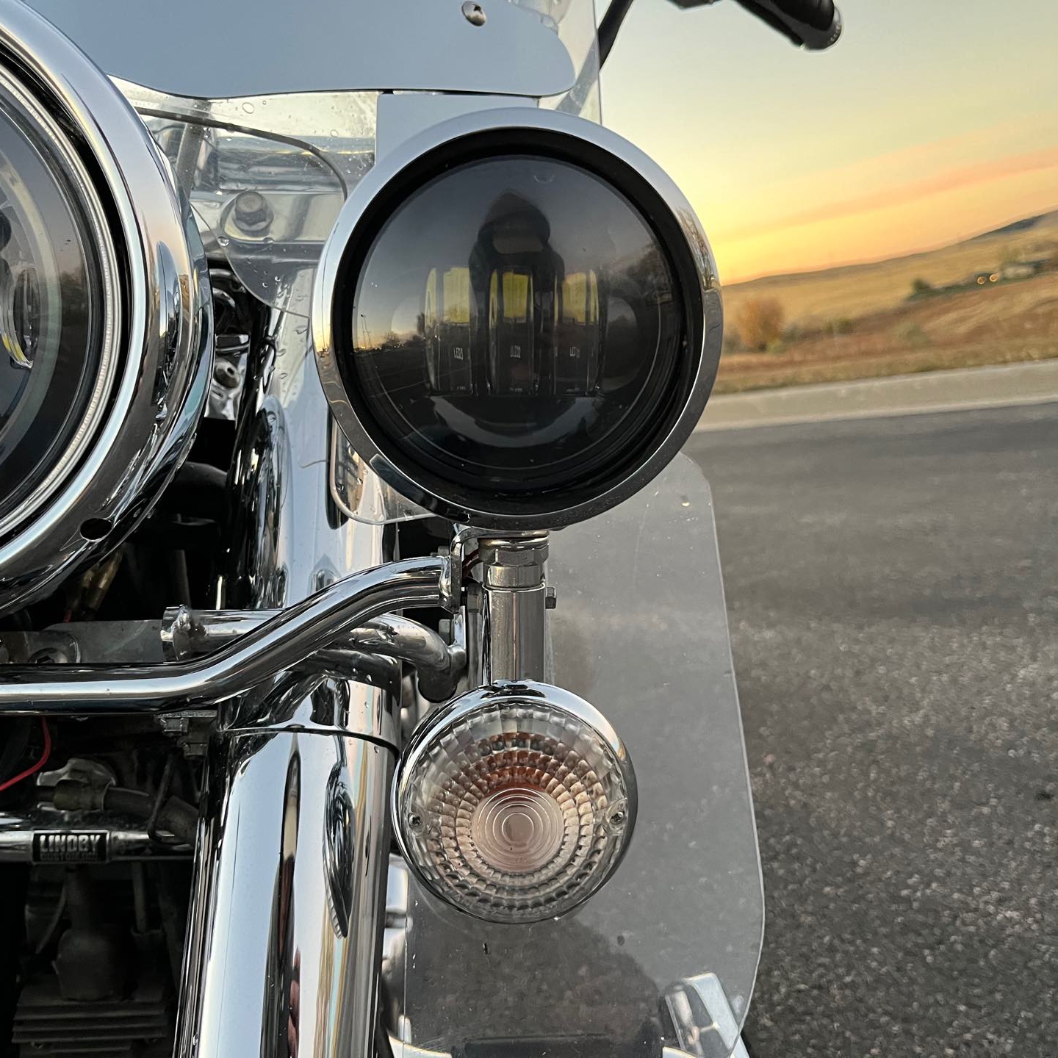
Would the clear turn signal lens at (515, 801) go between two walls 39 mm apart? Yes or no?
No
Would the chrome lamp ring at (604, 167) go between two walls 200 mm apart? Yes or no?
Yes
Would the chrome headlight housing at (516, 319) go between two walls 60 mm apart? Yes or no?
No
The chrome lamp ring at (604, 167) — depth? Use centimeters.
Roughly 43.1 cm
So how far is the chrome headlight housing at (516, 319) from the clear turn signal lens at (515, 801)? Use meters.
Roughly 0.163 m
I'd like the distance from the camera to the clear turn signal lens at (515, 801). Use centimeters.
Roughly 48.9 cm
